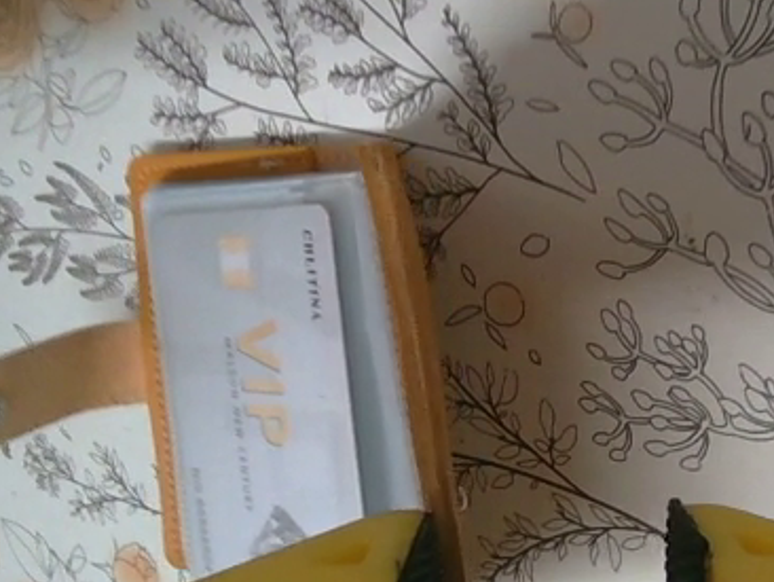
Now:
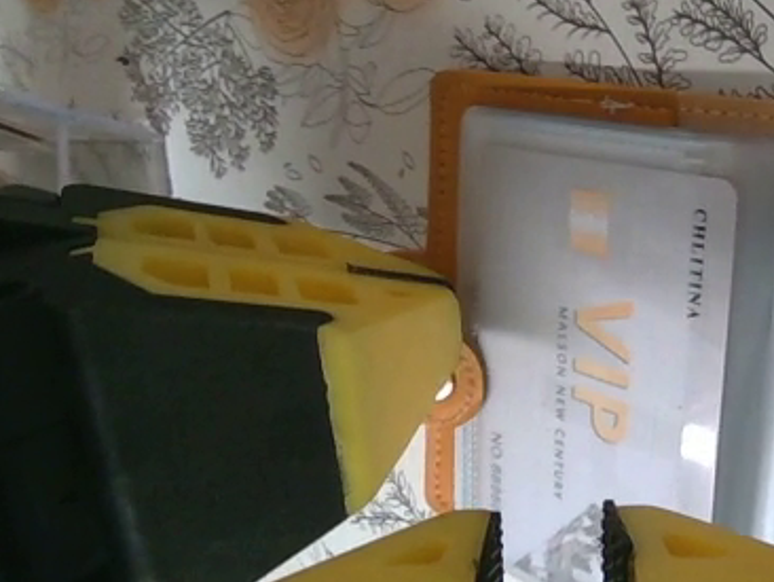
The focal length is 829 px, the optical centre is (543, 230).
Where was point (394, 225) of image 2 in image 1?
[96, 215]
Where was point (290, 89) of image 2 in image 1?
[0, 101]
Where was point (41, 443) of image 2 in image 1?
out of view
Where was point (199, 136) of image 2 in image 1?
out of view
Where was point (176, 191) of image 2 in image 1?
out of view
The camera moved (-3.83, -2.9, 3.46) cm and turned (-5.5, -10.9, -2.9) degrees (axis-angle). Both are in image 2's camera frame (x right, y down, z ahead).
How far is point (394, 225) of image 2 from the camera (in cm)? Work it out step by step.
Match in image 1: (96, 215)
Lens distortion: small
Without the rotation = (96, 215) rotated by (5.5, 10.9, 2.9) degrees = (283, 122)
Disparity in x = 283 - 394 = -111 px
Pixels from centre = 283 - 543 = -260 px
Depth = (focal length * move right - pixels from centre * move ahead) / disparity = (829 * (-3.83) - (-260) * 3.46) / (-111) = (-3175.07 - (-899.6)) / (-111) = -2275.47 / (-111) = 20.5 cm
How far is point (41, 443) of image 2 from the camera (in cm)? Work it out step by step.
Match in image 1: out of view, so can't triangulate
Estimated depth ~ 11.3 cm
